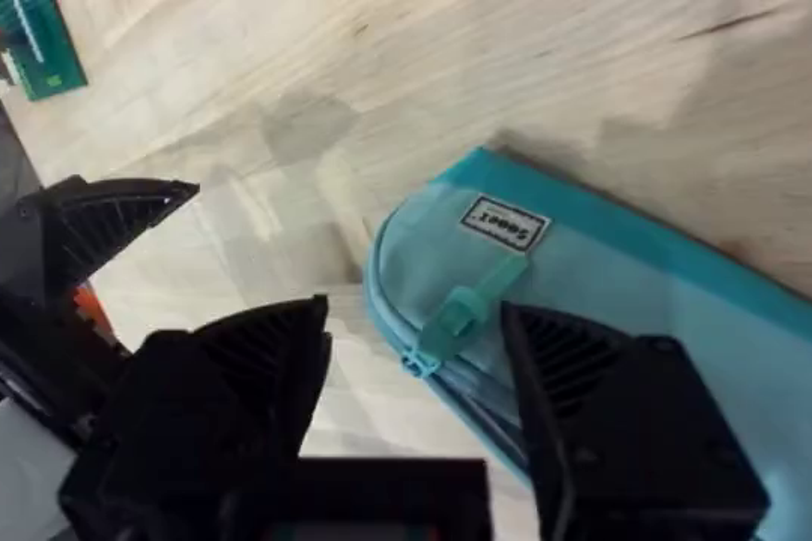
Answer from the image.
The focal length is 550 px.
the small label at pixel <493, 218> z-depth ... 0.231 m
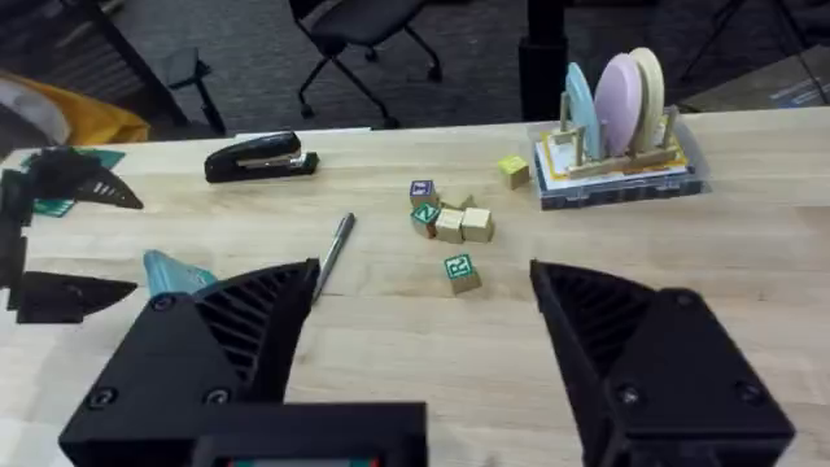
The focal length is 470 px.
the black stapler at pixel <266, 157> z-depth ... 0.730 m
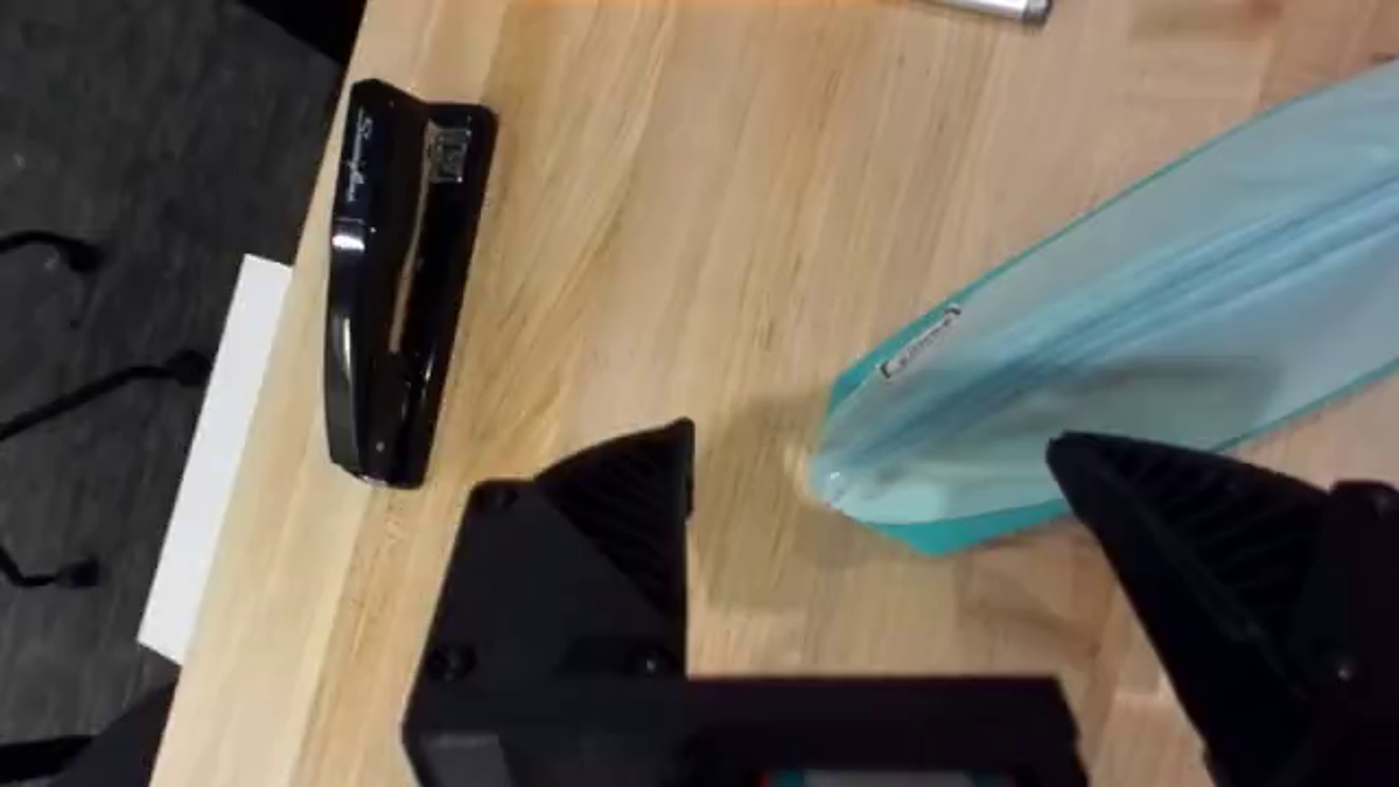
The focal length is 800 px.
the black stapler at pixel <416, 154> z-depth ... 0.350 m
